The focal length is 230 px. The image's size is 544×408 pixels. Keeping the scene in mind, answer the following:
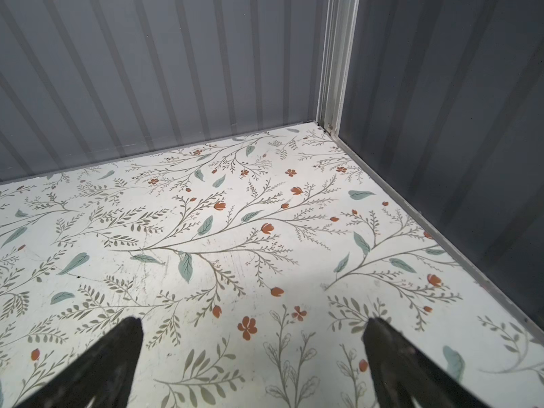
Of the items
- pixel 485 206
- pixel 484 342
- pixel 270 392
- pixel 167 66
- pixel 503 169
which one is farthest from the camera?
pixel 167 66

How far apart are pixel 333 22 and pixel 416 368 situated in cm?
46.3

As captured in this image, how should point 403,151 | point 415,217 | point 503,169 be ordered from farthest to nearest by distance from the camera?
1. point 403,151
2. point 415,217
3. point 503,169

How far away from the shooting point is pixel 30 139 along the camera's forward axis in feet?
1.201

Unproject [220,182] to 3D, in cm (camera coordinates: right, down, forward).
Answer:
(-7.9, -3.0, 33.7)

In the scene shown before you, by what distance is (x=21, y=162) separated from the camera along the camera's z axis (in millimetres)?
382

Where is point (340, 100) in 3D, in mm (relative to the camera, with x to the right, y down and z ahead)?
(131, -189, 455)

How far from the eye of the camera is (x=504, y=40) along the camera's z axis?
21.1cm

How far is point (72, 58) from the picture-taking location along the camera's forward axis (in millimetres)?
320

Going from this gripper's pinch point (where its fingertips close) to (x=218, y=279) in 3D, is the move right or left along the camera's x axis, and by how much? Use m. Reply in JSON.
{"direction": "left", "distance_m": 0.046}

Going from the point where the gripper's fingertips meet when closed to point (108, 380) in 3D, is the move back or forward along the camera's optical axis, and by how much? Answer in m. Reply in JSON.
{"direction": "back", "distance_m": 0.028}

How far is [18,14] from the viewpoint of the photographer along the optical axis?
27.5 cm

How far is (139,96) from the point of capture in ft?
1.240

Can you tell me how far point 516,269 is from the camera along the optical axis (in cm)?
24.5

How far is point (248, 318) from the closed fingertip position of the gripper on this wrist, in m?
0.118

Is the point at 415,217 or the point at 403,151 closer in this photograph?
the point at 415,217

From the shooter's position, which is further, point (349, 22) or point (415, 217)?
point (349, 22)

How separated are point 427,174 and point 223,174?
0.282 m

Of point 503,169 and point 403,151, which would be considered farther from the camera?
point 403,151

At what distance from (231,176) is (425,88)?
0.270 metres

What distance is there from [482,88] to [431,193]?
0.122 metres

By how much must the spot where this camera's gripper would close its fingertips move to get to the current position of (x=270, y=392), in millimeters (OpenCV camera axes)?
(7, 78, 73)

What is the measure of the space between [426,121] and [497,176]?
9.6 cm

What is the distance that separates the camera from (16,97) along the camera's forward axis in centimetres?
32.5

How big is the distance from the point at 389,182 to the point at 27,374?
1.535ft

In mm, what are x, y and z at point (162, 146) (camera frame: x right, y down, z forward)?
(-223, -110, 442)

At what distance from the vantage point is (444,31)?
10.01 inches
